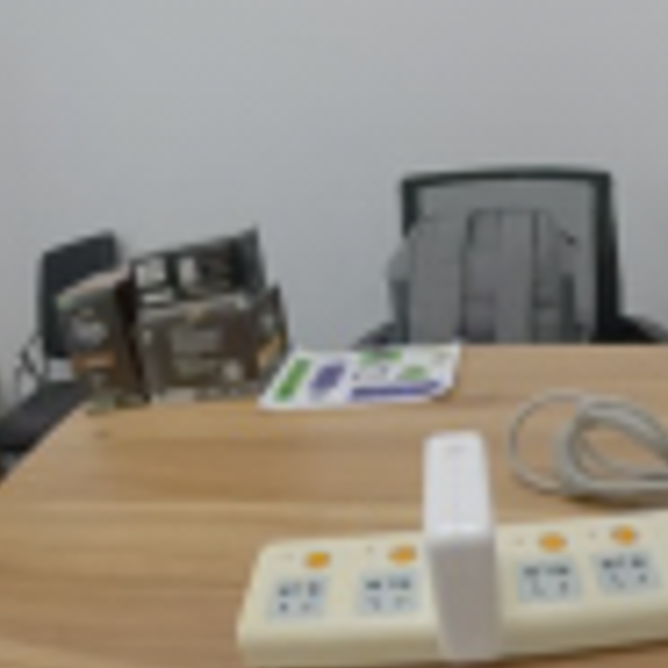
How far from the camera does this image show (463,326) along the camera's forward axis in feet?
3.39

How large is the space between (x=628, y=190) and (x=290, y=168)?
0.94 m

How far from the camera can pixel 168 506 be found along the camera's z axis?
19.28 inches

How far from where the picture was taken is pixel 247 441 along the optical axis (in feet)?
1.86

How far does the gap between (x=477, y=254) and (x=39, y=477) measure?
772 mm

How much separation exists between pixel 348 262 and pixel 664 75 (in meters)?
1.03

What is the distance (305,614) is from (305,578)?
0.091 feet

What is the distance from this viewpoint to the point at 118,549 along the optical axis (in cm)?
44.7

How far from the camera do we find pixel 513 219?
1063mm

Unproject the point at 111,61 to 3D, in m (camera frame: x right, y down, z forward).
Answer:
(-0.790, -0.928, 1.812)

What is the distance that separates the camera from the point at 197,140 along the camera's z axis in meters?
1.83

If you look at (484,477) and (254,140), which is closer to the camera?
(484,477)

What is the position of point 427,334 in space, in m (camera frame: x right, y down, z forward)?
(0.154, -0.001, 1.048)

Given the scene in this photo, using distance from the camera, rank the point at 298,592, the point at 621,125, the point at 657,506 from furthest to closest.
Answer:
the point at 621,125 → the point at 657,506 → the point at 298,592

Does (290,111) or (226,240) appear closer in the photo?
(226,240)

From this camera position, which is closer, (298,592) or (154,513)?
(298,592)

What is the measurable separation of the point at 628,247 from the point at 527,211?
72.7cm

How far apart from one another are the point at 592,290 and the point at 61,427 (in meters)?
0.93

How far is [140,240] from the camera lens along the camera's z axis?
6.488 feet

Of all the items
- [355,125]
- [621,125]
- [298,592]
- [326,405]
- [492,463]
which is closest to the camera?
[298,592]

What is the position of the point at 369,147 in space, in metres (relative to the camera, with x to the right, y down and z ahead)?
(0.072, -0.527, 1.720)

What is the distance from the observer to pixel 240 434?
0.58m

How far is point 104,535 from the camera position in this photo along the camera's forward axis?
1.542ft
